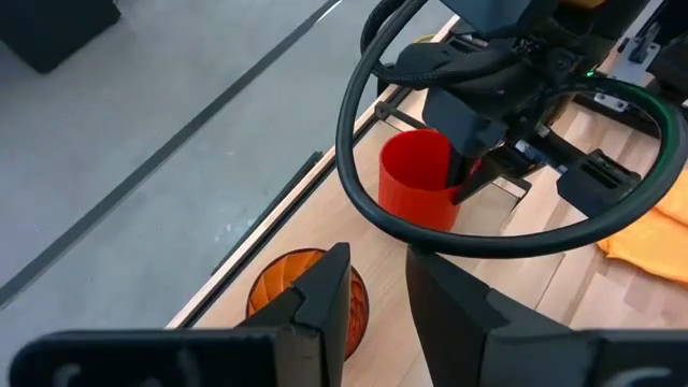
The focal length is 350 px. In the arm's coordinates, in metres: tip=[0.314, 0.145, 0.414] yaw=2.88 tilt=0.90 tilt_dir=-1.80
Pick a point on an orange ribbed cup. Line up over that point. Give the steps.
Orange ribbed cup: pixel (277, 275)
Going straight down, the gripper lands at: (370, 361)
Error right in the picture ~ -0.071 m
Error up in the picture ~ 0.048 m
Picture right, in the arm's axes = (cos(yaw), sin(yaw)) = (cos(2.88), sin(2.88)) = (-0.966, 0.259)
Picture up, in the arm's axes = (-sin(yaw), cos(yaw)) = (-0.259, -0.966)
Move = error right * picture right + error up * picture up = -0.071 * (-0.966, 0.259) + 0.048 * (-0.259, -0.966) = (0.056, -0.065) m
New position = tip + move = (0.314, 0.145) + (0.056, -0.065) = (0.370, 0.080) m
Distance to move = sqrt(0.056**2 + (-0.065)**2) = 0.086 m
Lined up before moving (within 0.02 m)? 0.086 >= 0.02, so no
